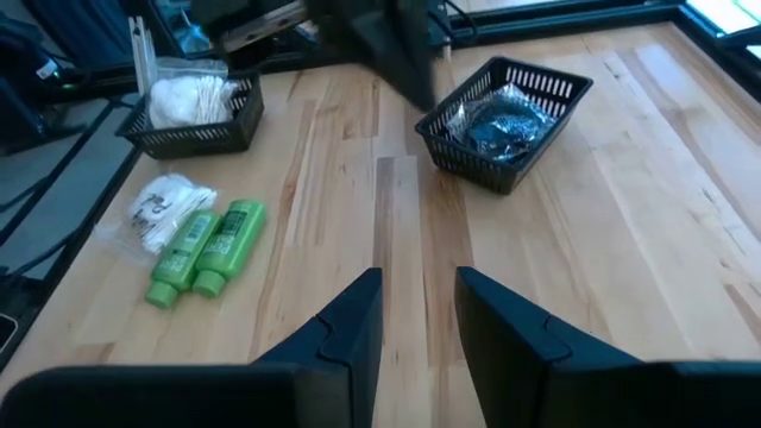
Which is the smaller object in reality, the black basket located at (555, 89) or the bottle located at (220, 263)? The bottle.
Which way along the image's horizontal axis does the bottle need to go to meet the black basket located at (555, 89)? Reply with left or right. Right.
